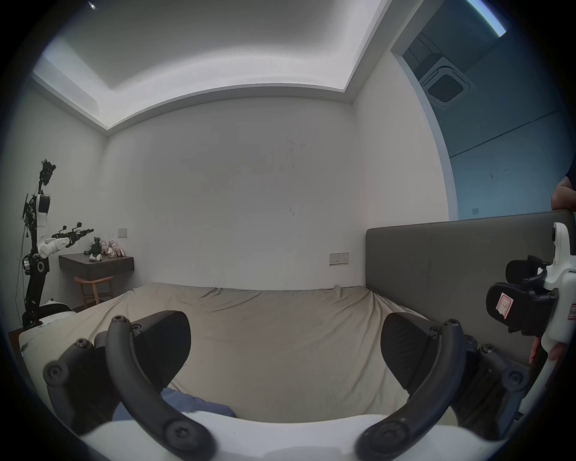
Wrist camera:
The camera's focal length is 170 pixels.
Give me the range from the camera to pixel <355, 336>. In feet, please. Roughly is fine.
About 2 ft

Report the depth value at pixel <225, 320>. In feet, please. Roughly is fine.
About 3 ft

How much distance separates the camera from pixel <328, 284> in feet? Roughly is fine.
About 5 ft

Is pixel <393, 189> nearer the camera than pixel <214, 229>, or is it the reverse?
Pixel <393, 189>

